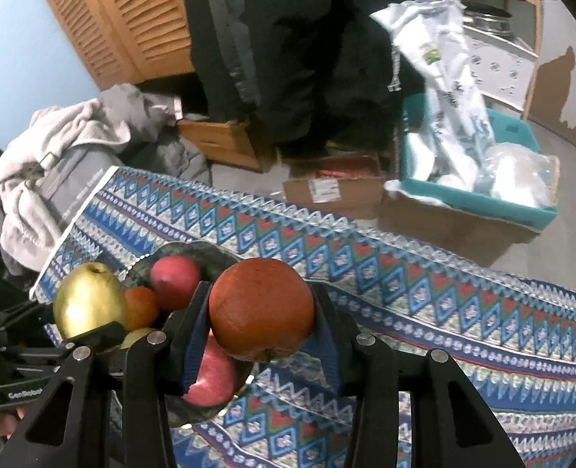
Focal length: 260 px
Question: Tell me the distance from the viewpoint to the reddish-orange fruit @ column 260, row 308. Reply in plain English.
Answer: In camera coordinates, the reddish-orange fruit @ column 260, row 308 has a depth of 92 millimeters.

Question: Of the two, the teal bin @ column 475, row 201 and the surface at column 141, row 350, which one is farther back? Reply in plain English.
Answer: In terms of distance to the camera, between the teal bin @ column 475, row 201 and the surface at column 141, row 350 the larger belongs to the teal bin @ column 475, row 201.

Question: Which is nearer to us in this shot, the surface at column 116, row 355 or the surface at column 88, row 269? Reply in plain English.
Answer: In the comparison between the surface at column 116, row 355 and the surface at column 88, row 269, the closer to the camera is the surface at column 116, row 355.

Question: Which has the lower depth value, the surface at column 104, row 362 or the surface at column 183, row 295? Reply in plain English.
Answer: In this photo, of the surface at column 104, row 362 and the surface at column 183, row 295, the one closer to the camera is the surface at column 104, row 362.

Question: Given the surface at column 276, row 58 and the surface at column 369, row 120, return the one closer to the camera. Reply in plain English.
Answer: Of the surface at column 276, row 58 and the surface at column 369, row 120, nearest the camera position is the surface at column 276, row 58.

